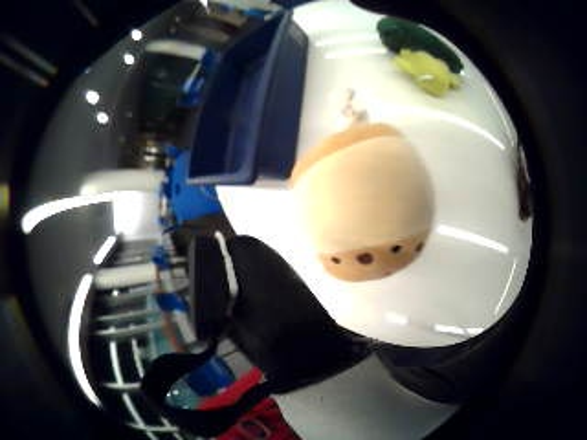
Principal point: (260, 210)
Input: Check whether the distance from the camera to point [252, 167] is below 200 mm.
Output: yes
Input: is point [237, 226] behind point [320, 286] depth-wise
Output: yes
Input: How far off is point [294, 250] from whoever took this picture?
Output: 224 mm
Input: Estimate the camera's range to point [259, 230].
Output: 278 mm
Input: Determine whether point [189, 202] or point [301, 114] is closer to the camera.
Output: point [301, 114]
